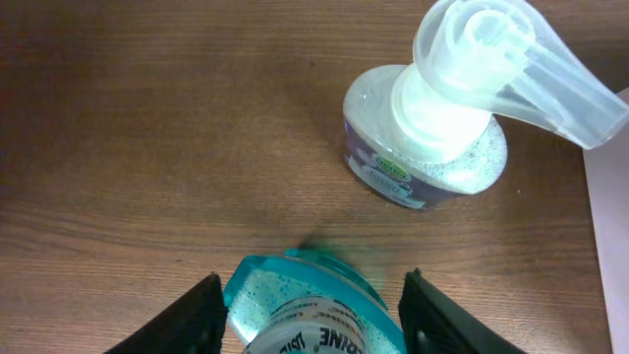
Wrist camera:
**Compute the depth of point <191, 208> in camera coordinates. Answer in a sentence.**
From the lens, point <191, 208> is about 255mm away.

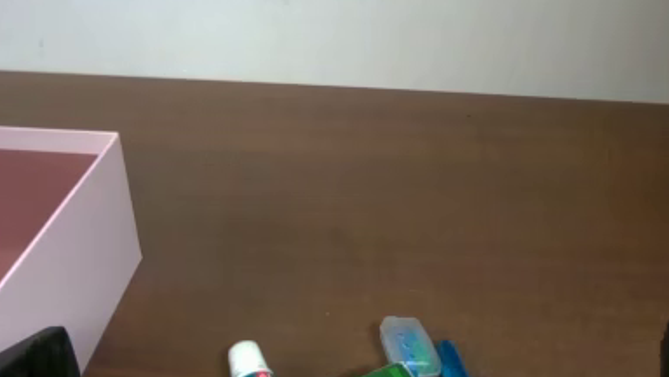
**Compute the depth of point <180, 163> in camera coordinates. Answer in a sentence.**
From the lens, point <180, 163> is about 482mm away.

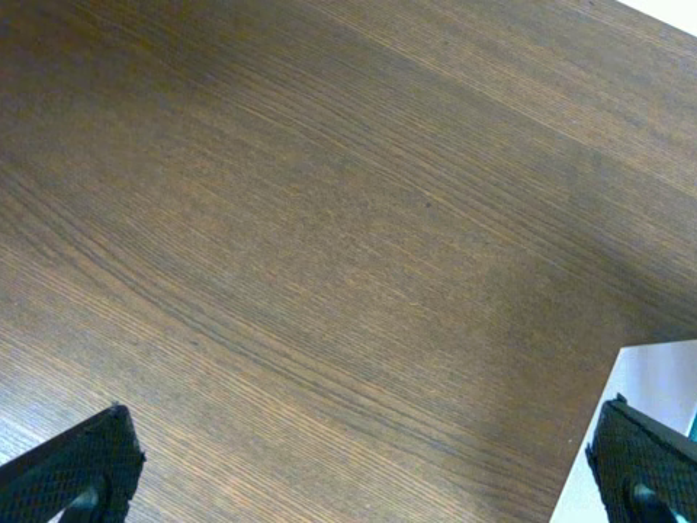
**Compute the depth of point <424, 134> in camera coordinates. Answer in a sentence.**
From the lens, point <424, 134> is about 367mm away.

